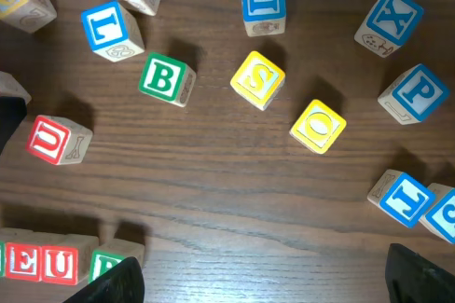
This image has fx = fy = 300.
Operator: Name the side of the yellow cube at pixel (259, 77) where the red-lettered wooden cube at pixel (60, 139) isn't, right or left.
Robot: Right
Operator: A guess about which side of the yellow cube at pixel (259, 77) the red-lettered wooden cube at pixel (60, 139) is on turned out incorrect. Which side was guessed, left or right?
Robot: Right
